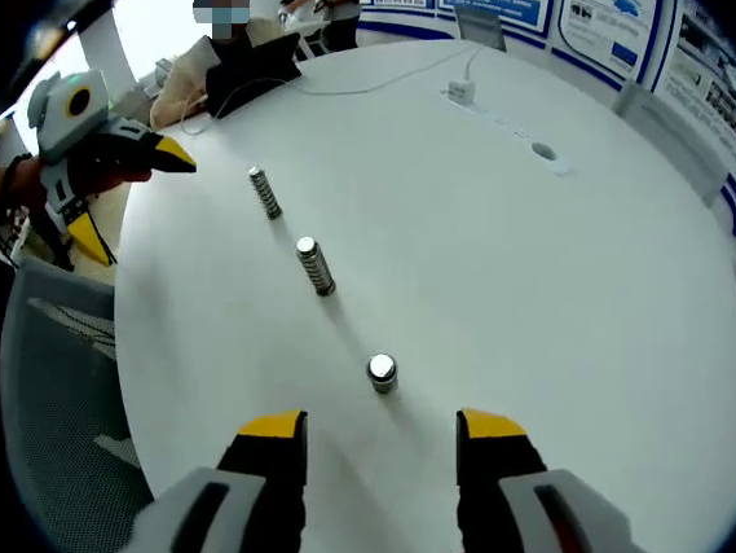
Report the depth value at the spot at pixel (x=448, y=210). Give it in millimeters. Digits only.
245
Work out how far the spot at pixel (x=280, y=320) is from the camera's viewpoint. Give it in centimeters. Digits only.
20.3
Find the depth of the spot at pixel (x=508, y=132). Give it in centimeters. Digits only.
31.9
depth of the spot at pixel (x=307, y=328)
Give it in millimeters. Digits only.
198
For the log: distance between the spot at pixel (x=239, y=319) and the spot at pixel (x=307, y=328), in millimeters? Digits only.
61
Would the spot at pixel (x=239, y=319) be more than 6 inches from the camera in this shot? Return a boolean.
true
